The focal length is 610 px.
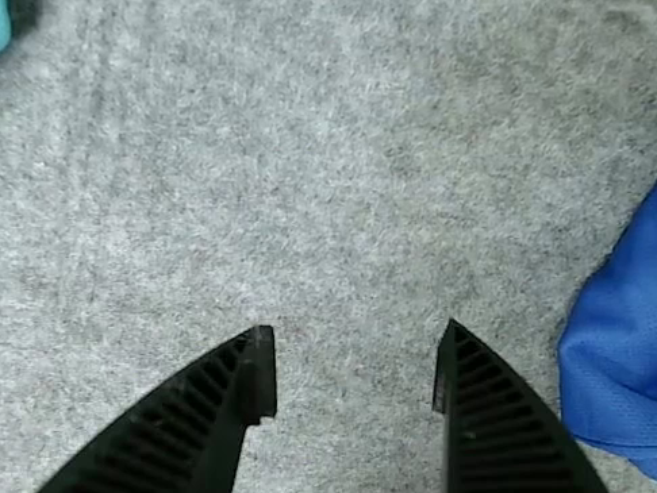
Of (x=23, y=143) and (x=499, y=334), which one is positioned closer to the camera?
(x=23, y=143)

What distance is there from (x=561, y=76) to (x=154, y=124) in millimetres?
120

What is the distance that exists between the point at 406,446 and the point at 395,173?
116 millimetres

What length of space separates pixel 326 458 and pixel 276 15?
17.0 cm

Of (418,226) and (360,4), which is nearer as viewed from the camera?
(360,4)

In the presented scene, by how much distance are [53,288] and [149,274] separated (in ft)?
0.112

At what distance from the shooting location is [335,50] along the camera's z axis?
0.175 metres

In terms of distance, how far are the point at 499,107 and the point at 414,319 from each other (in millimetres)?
78

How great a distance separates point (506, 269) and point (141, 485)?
0.506ft

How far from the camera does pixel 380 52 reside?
0.175 m

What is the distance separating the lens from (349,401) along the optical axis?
0.774 ft

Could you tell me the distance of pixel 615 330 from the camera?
8.07 inches

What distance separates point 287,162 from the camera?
190 mm

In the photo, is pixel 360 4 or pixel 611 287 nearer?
pixel 360 4

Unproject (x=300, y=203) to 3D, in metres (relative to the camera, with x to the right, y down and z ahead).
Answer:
(-0.009, -0.014, 0.197)

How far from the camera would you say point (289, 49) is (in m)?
0.174

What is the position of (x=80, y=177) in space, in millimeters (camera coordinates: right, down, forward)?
(-78, -22, 189)

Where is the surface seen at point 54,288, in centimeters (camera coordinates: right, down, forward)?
(-9.5, 1.4, 20.8)

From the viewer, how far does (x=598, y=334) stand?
0.208m

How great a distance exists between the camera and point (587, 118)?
0.613 ft

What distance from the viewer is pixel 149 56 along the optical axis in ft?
0.568
